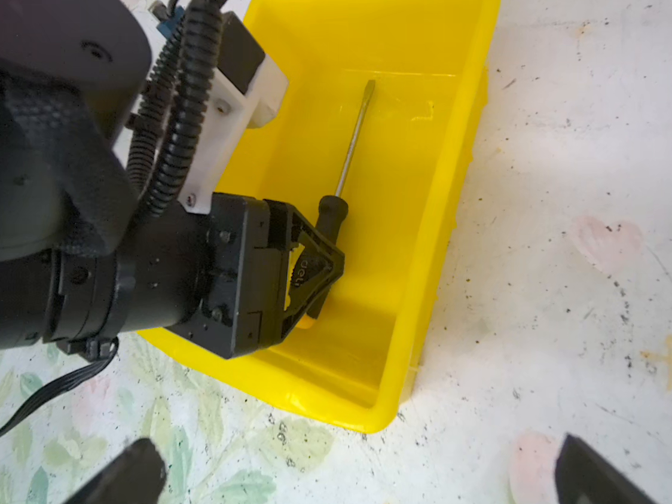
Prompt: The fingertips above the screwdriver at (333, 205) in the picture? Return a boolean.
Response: false

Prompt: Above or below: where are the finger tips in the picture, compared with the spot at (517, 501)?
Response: above

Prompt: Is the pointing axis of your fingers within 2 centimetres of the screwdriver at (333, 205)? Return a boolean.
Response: false

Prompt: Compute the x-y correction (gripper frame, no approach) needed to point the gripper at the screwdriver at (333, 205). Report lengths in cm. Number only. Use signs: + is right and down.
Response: (-1.4, 3.0)

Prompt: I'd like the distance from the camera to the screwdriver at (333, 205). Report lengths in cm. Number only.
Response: 28.9

